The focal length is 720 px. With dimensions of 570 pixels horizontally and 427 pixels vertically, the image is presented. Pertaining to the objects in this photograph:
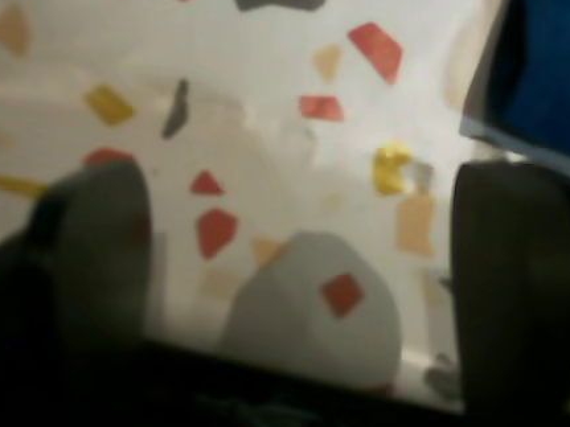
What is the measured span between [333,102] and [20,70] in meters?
0.07

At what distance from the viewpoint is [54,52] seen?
14.9 cm

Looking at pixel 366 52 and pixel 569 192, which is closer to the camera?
pixel 569 192

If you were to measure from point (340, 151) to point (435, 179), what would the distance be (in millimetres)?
22

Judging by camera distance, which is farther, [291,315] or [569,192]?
[291,315]

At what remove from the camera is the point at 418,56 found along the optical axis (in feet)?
0.53

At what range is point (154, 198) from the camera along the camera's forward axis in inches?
5.70

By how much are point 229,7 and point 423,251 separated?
0.07 meters

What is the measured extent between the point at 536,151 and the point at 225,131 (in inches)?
2.81

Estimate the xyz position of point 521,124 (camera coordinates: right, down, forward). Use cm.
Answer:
(5.4, -2.0, 16.3)

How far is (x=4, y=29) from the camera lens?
5.74 inches

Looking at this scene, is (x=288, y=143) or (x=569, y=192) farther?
(x=288, y=143)

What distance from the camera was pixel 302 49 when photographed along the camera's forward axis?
15.9 cm

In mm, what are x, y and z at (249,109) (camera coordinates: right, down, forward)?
(-7, -22, 156)

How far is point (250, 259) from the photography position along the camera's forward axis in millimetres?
142

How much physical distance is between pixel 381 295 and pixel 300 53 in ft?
0.18

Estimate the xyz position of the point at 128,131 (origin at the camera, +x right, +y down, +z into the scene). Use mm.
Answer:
(-32, -17, 150)

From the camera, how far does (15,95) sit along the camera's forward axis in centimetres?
14.6

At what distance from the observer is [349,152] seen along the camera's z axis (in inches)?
6.24

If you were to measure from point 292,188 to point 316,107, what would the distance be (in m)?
0.02

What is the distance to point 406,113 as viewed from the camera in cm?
16.1
